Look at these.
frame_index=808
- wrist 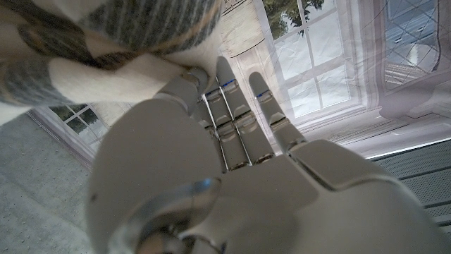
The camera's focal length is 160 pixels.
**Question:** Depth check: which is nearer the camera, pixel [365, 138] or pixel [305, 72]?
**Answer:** pixel [305, 72]

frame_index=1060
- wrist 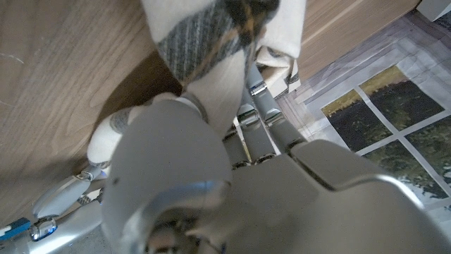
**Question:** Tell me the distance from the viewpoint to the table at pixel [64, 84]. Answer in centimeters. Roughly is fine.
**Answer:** 16

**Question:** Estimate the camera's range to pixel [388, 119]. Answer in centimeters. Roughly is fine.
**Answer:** 34

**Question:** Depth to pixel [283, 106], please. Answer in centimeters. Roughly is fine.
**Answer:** 45

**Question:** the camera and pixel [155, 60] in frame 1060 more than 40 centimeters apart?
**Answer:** no

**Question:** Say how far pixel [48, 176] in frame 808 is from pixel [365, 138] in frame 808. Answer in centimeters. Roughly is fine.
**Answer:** 134

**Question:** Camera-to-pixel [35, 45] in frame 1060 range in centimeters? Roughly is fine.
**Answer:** 12

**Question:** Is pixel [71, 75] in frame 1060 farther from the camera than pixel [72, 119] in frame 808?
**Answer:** no

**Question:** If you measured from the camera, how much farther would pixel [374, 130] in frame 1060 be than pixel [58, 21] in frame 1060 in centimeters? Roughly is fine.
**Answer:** 23

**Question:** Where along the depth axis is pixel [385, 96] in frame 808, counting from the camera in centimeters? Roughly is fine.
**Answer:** 50

